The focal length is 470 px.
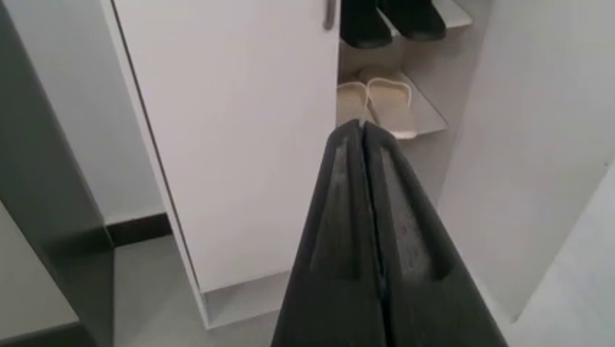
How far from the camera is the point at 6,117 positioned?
0.71 metres

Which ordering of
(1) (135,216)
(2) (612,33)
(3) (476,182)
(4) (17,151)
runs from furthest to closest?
(1) (135,216)
(3) (476,182)
(4) (17,151)
(2) (612,33)

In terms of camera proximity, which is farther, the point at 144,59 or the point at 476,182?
the point at 476,182

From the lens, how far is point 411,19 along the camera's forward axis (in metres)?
0.74

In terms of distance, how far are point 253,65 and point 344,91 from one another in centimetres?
37.0

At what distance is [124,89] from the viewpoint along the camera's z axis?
92.8 cm

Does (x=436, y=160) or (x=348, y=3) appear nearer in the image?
(x=348, y=3)

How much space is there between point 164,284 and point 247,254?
0.33 m

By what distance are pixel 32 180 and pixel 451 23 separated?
0.72m

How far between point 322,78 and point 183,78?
0.636ft

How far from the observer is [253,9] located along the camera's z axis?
1.887ft

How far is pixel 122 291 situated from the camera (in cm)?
111.3

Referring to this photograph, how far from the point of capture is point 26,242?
720 mm

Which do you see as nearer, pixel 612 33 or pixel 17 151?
pixel 612 33

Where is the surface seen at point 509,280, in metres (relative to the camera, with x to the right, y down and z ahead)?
(0.398, 0.210, 0.928)

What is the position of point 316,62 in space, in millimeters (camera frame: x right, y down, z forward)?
(12, -154, 654)

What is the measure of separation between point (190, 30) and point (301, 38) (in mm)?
142

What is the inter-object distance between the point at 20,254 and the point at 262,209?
0.37m

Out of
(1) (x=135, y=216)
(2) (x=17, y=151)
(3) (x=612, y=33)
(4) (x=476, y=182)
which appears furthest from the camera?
(1) (x=135, y=216)

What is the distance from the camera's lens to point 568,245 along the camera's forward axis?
1.15 meters

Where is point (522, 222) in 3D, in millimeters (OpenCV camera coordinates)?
(383, 87, 835)

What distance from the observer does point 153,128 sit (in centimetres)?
65.1

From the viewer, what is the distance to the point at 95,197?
43.24 inches
